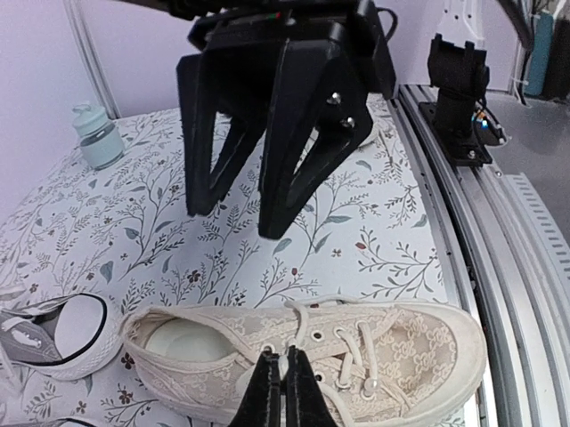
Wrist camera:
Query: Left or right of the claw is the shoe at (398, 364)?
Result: right
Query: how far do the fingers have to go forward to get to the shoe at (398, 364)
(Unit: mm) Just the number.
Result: 48
